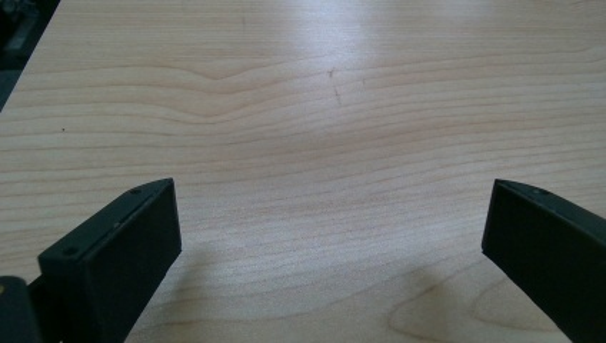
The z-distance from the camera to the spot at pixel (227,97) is 15 cm.
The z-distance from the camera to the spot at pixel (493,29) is 19 cm.
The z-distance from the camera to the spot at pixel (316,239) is 11 cm.
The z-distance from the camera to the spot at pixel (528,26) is 20 cm.
